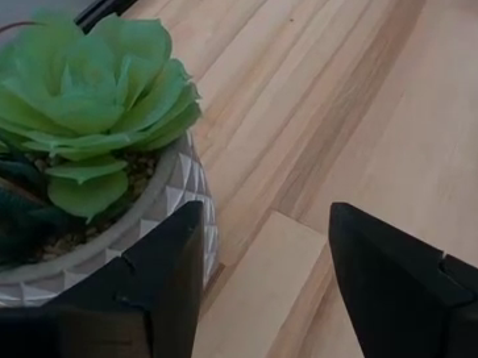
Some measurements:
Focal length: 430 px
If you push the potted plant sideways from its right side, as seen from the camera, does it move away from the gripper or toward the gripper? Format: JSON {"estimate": "away from the gripper"}
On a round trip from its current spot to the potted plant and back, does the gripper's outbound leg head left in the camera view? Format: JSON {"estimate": "yes"}
